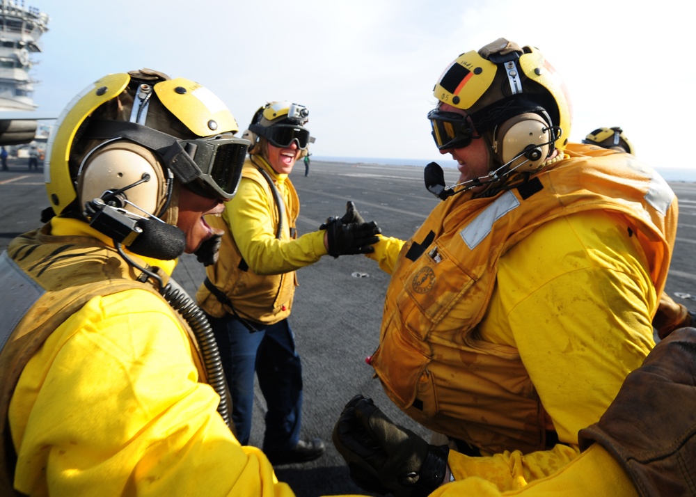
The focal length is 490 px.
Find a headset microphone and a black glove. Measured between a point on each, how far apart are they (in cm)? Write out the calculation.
Headset microphone: at (483, 181), depth ≈ 79.4 cm
Black glove: at (387, 452), depth ≈ 58.7 cm
Gap across the image ≈ 39.3 cm
Depth gap = 79.4 - 58.7 = 20.7 cm
Total distance = √(gap across the image² + depth gap²) = √(39.3² + 20.7²) = 44.4 cm
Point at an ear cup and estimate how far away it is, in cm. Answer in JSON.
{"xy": [122, 175], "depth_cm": 57.3}
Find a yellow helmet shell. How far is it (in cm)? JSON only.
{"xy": [109, 88], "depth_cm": 61.8}
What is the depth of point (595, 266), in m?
0.593
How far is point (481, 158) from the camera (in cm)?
82.2
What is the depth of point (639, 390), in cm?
44.8
